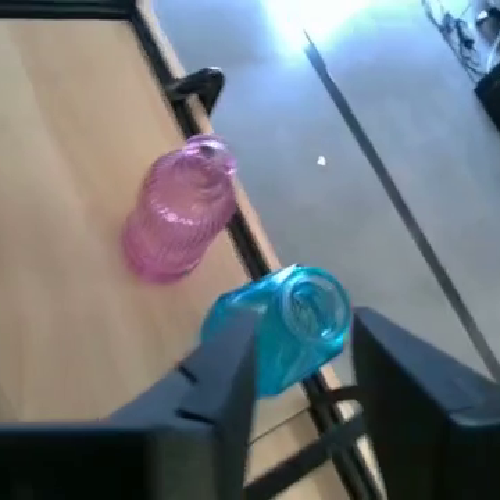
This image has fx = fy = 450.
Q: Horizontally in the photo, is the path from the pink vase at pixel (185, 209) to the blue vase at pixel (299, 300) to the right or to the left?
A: right
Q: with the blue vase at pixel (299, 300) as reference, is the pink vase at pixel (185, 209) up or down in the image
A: up
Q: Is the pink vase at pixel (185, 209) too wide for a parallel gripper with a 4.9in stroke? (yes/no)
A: no
